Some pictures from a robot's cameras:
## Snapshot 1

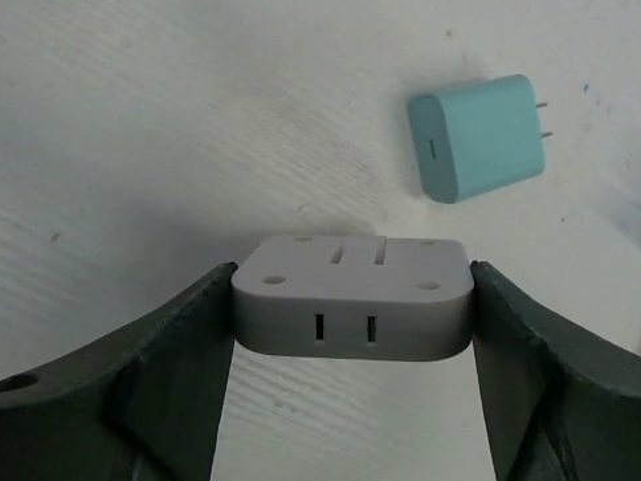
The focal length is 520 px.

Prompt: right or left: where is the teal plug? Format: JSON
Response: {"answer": "right"}

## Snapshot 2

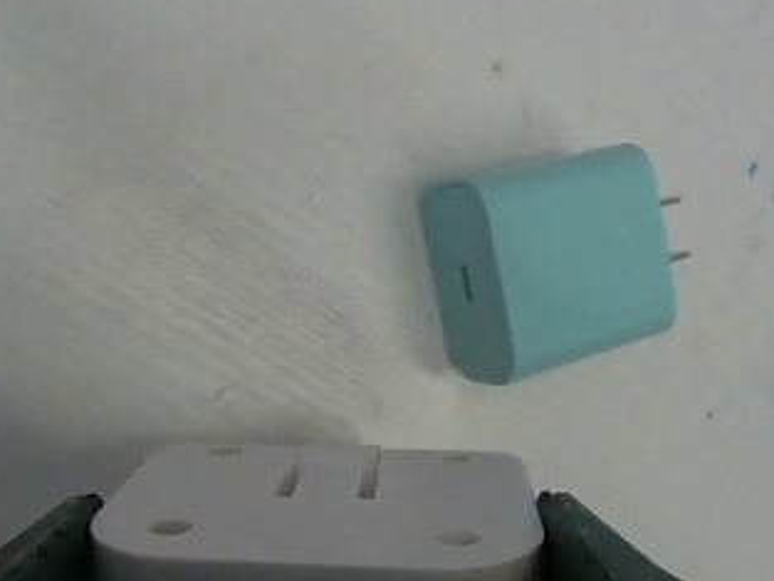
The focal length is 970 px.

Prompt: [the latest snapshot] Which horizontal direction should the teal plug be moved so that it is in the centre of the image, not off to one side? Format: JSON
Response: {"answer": "left"}

